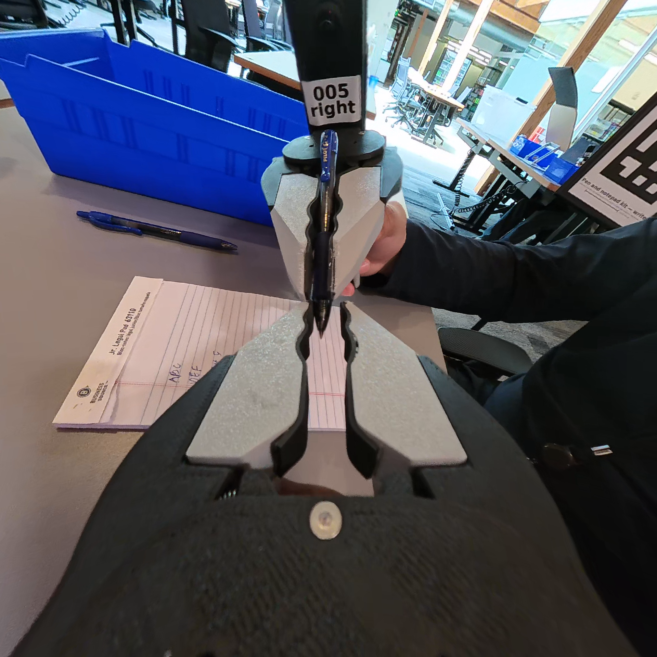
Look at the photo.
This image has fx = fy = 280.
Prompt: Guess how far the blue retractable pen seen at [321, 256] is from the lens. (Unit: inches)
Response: about 5.2 in

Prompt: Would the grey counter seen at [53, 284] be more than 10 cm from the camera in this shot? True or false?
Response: true

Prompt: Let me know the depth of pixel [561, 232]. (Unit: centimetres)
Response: about 175.2 cm

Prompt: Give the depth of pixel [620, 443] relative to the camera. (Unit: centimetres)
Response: about 28.1 cm

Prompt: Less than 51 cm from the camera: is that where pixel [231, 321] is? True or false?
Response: true

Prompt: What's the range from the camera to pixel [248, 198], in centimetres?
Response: about 32.1 cm

